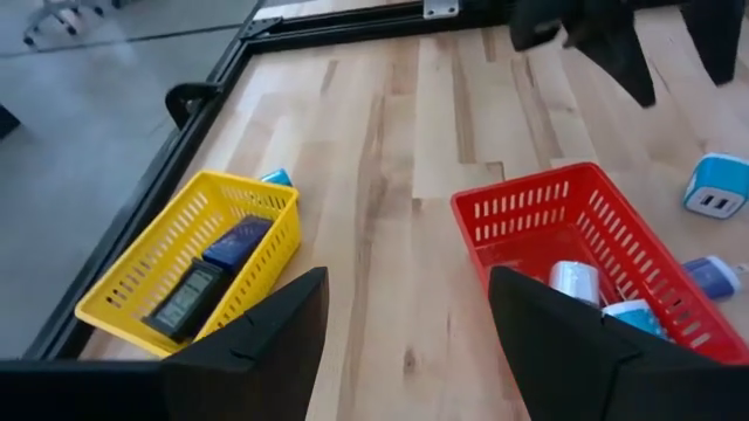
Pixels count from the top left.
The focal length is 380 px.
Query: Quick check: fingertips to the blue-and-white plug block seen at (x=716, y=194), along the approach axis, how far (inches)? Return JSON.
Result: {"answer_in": 6.7}
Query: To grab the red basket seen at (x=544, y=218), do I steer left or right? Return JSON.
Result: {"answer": "right"}
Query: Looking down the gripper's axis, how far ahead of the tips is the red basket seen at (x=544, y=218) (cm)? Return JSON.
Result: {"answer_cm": 18.3}
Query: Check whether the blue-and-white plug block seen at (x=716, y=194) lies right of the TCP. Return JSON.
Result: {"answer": true}
